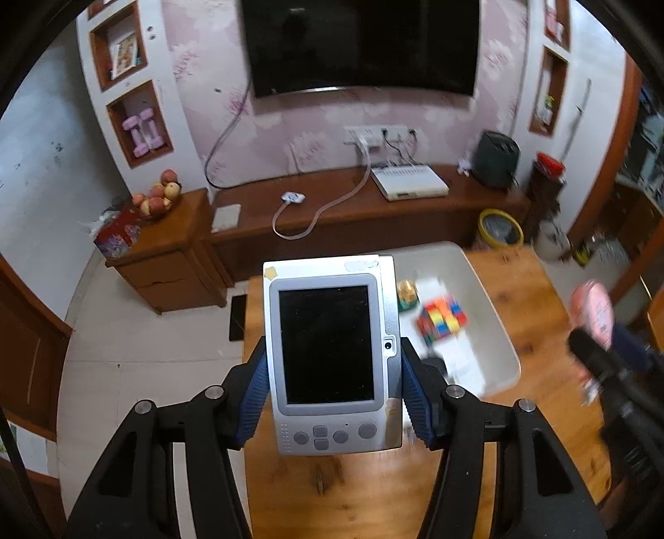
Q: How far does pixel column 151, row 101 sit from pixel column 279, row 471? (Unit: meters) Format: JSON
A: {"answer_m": 1.327}
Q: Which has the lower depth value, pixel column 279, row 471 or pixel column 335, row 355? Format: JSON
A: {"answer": "pixel column 335, row 355"}
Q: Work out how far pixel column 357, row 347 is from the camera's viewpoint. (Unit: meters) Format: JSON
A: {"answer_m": 0.099}
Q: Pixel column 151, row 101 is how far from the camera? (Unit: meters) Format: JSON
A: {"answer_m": 0.695}
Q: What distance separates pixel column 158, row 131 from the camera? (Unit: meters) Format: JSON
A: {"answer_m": 0.823}
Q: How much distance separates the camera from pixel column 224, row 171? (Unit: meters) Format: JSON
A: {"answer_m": 1.148}
